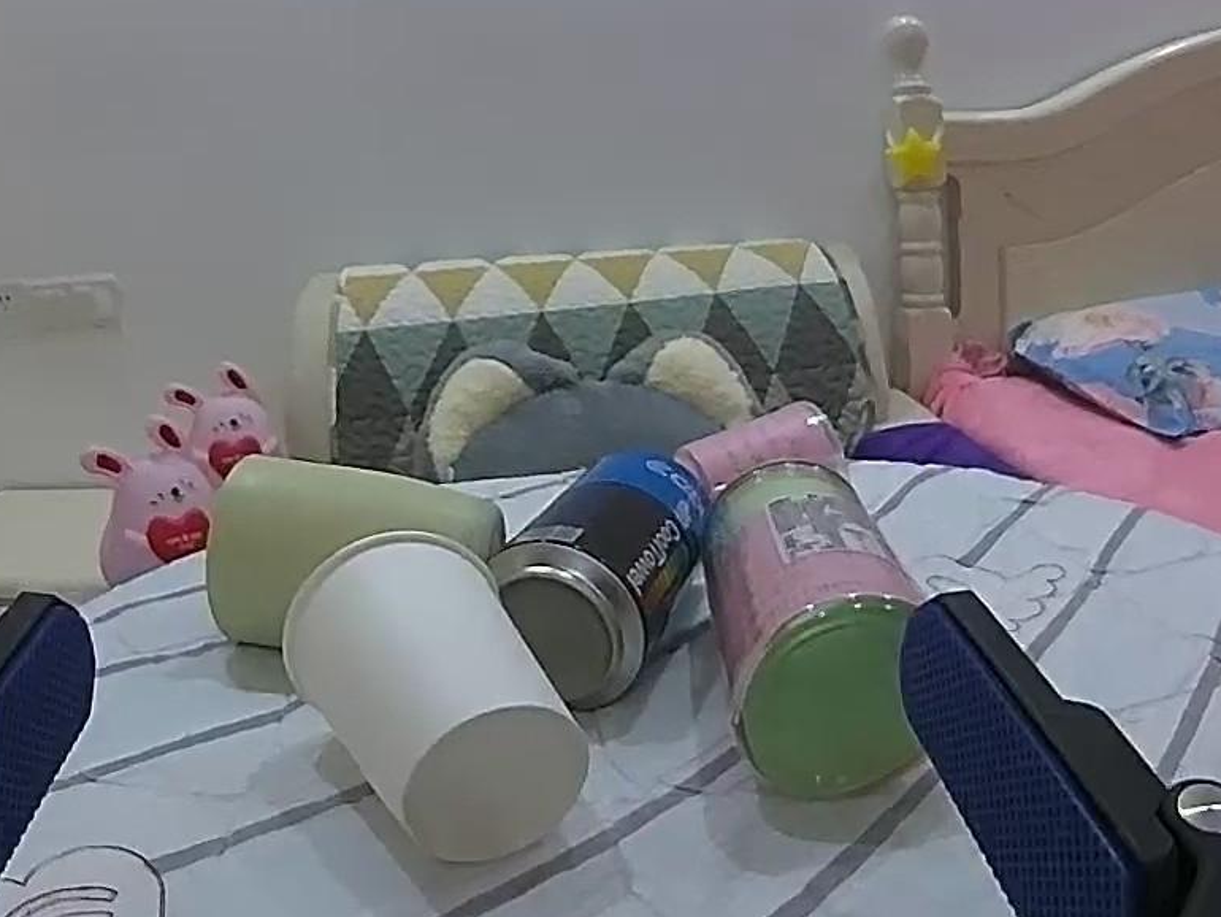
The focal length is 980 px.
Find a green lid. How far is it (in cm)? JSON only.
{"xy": [807, 633], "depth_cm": 23.9}
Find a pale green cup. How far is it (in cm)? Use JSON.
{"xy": [281, 532], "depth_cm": 36.0}
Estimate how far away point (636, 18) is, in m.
1.30
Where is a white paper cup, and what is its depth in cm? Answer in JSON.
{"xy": [438, 713], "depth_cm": 22.7}
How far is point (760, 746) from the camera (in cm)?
24.2
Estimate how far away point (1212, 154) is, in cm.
124.8
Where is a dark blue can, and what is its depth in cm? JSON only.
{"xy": [612, 575], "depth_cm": 30.9}
